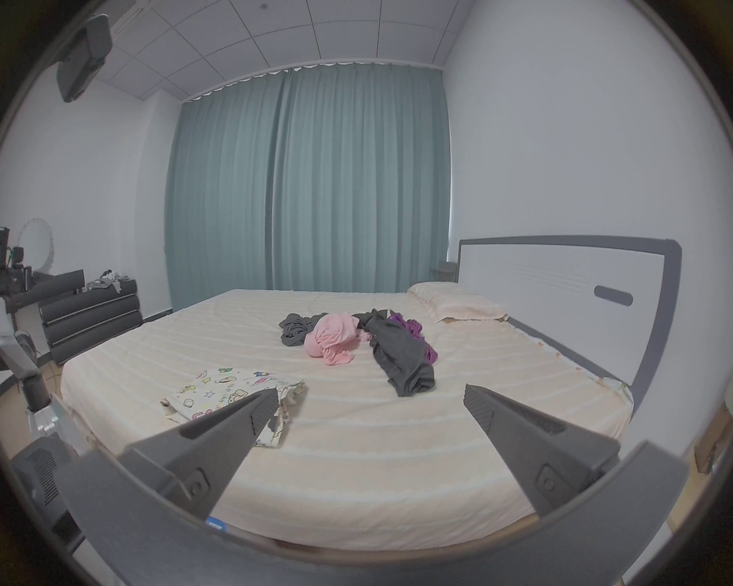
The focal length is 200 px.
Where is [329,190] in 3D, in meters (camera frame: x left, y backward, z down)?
(0.337, -1.700, -0.965)

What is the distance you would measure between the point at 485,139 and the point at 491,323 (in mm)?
1269

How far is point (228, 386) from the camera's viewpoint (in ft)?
1.248

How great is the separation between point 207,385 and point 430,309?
3.357 ft

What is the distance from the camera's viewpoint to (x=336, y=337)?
2.008 feet

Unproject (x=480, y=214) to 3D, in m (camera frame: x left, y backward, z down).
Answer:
(-0.818, -1.237, -0.569)

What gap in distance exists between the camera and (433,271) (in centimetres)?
191.8

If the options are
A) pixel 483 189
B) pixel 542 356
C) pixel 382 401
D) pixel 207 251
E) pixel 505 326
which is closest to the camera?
pixel 382 401

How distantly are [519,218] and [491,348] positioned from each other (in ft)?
2.368

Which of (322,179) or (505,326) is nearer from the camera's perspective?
(505,326)

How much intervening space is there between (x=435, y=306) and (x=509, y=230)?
0.618 meters

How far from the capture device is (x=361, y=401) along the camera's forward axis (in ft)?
1.399

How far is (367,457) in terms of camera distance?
28.0 centimetres

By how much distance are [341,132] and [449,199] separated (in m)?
1.235

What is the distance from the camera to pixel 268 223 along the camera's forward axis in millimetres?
1772

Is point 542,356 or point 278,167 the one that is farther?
point 278,167

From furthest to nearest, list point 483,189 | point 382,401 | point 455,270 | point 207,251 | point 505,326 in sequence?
point 207,251, point 455,270, point 483,189, point 505,326, point 382,401

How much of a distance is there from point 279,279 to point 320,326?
1.439m

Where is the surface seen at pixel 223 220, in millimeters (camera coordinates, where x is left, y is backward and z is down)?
(1516, -1745, -780)

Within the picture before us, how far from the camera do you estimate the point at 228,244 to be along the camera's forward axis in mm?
1808

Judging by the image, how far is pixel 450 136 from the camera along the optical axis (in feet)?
5.173

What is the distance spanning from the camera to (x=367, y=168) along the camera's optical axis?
5.440ft

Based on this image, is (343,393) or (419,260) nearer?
(343,393)
